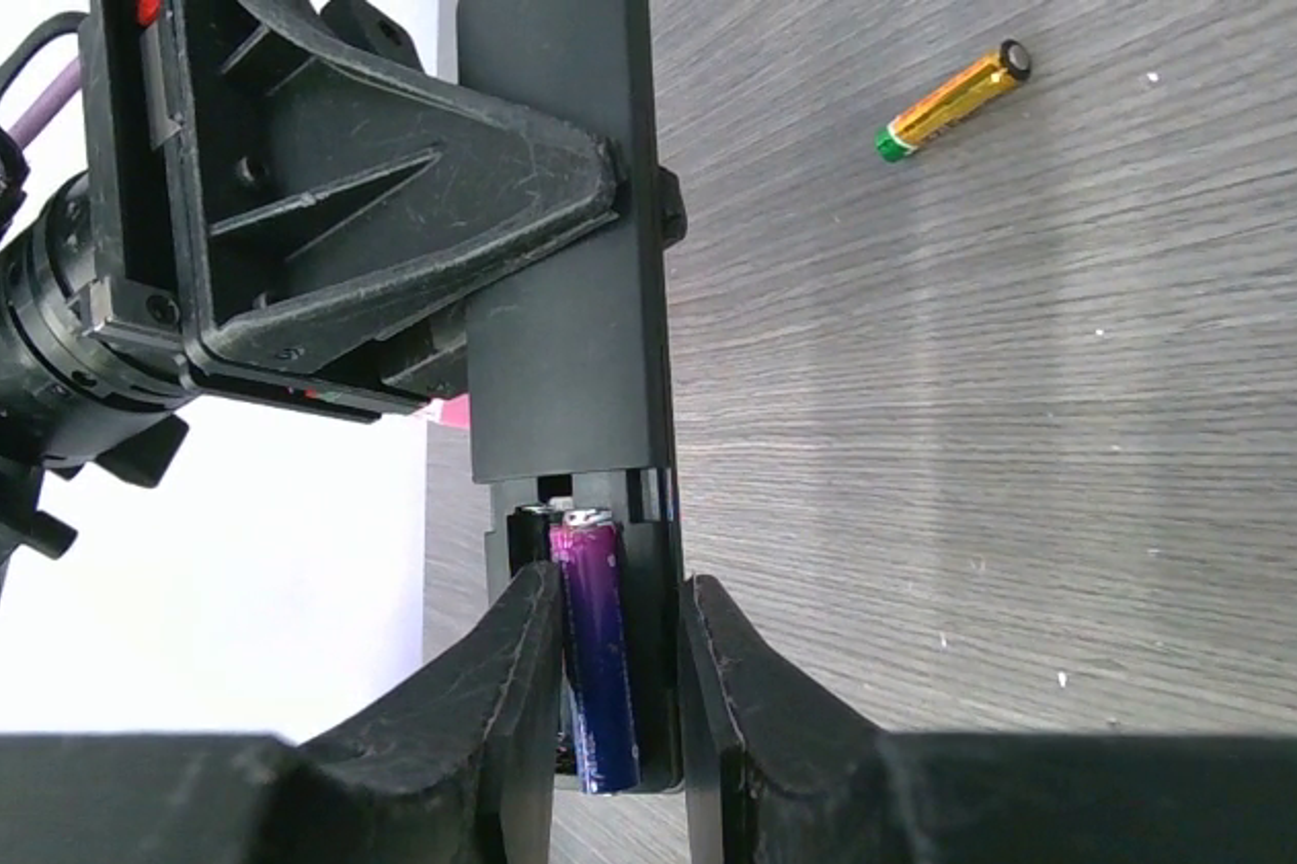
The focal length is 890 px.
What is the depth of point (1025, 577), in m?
0.21
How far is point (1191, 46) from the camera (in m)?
0.18
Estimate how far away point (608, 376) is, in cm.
14.4
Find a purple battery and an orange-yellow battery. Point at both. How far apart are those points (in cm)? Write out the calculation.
Purple battery: pixel (583, 538), depth ≈ 13.9 cm
Orange-yellow battery: pixel (996, 72), depth ≈ 20.7 cm
Offset in the image plane ≈ 14.1 cm
Depth offset = 20.7 - 13.9 = 6.8 cm
Straight-line distance = √(offset in the image plane² + depth offset²) = √(14.1² + 6.8²) = 15.7 cm
